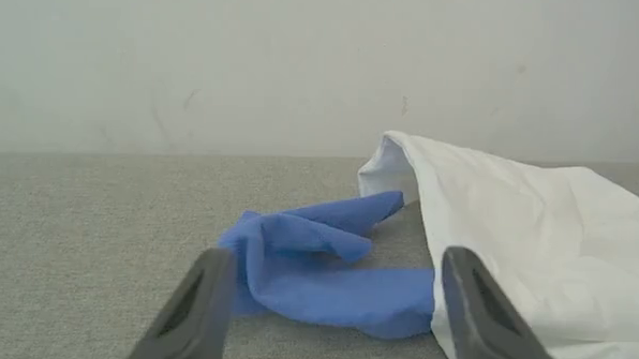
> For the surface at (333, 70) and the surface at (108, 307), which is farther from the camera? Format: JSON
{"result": "surface at (333, 70)"}
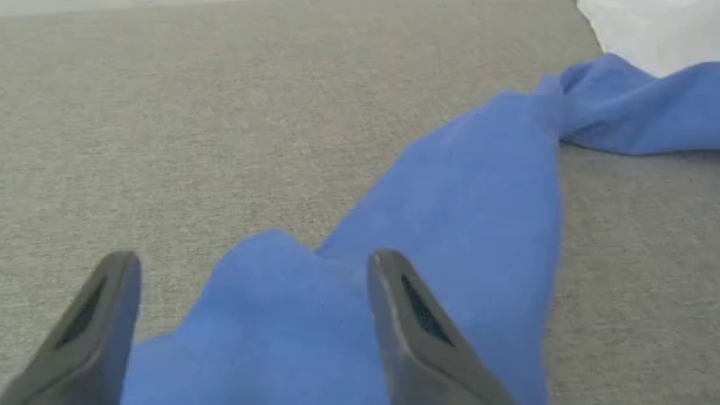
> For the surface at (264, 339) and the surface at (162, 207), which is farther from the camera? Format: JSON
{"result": "surface at (162, 207)"}
